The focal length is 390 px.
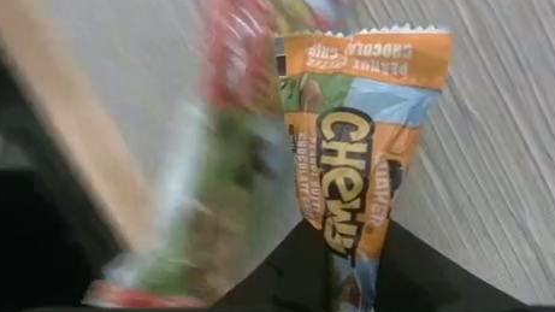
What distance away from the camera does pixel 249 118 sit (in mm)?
131

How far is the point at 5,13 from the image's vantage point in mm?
156

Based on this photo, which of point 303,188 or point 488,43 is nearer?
point 303,188

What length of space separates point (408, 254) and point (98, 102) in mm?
131

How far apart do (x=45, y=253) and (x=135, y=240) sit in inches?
2.05

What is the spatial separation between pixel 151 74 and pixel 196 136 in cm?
3.0

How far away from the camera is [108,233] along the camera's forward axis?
17.3cm

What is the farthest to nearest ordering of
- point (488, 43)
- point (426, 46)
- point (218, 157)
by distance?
1. point (218, 157)
2. point (488, 43)
3. point (426, 46)

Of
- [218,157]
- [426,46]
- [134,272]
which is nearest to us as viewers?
[426,46]

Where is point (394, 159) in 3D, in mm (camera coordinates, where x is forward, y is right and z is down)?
(79, 24, 1)

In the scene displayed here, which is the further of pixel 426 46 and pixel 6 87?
pixel 6 87

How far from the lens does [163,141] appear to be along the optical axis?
150 millimetres

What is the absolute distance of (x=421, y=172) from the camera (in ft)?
0.417

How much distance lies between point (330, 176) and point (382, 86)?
0.071 feet

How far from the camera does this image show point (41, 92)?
16.3 centimetres

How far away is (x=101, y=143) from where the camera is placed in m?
0.163

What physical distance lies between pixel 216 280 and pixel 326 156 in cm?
9.4

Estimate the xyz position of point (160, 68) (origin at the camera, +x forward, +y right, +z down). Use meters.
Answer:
(0.142, -0.041, -0.031)

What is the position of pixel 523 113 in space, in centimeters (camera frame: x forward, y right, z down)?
(11.5, 7.6, -1.3)

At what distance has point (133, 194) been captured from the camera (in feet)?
0.538

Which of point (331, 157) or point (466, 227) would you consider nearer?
point (331, 157)

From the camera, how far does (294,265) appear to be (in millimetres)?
72

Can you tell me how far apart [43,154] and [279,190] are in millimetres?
107
